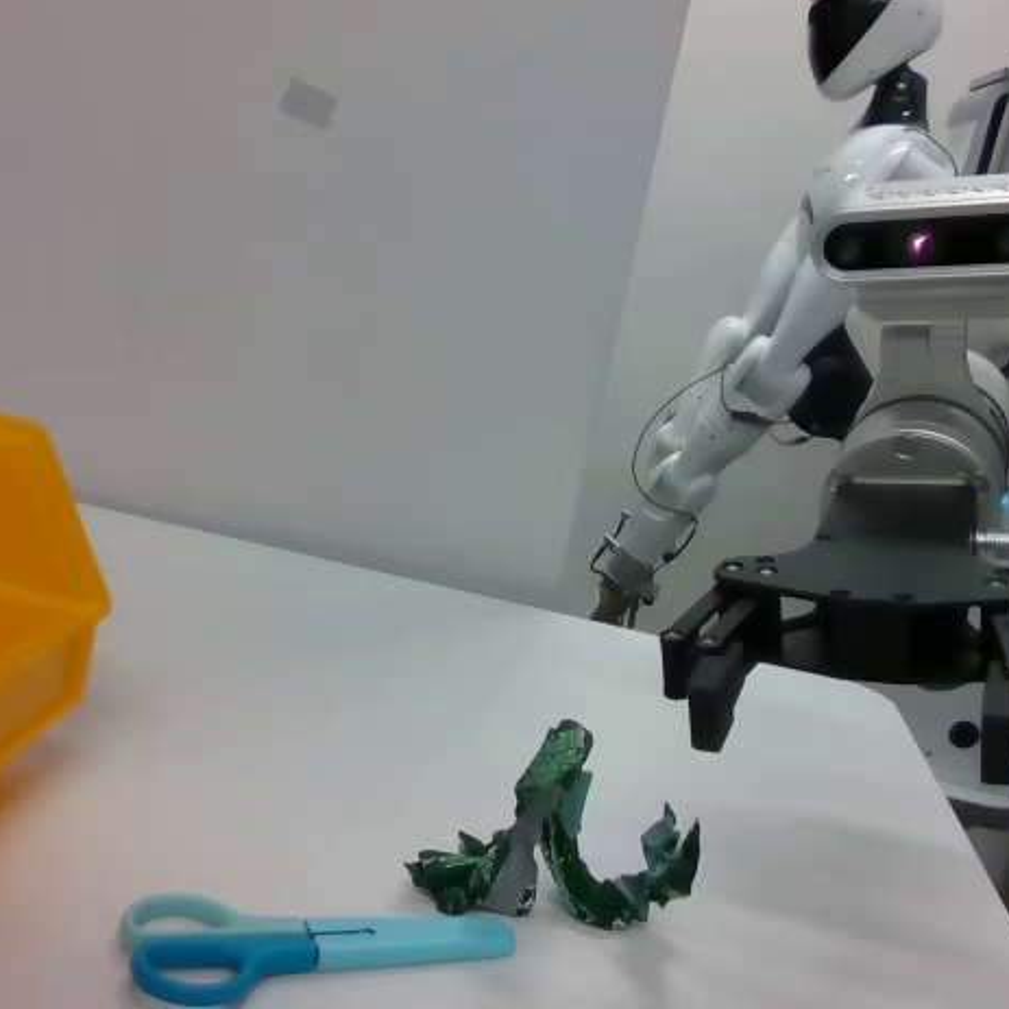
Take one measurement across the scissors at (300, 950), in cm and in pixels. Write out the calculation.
Real size ≈ 12.2 cm
Opposite edges: (127, 950), (513, 950)
Size in the image = 513 - 127 = 386 px
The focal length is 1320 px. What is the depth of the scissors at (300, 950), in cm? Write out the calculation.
Distance from the camera = focal length · real size / size in the image = 1320 · 12.2 / 386 = 41.7 cm
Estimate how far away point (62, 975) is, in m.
0.377
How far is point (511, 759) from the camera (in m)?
0.581
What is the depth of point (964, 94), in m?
2.195
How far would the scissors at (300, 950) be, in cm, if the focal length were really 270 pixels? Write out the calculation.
Distance from the camera = focal length · real size / size in the image = 270 · 12.2 / 386 = 8.5 cm
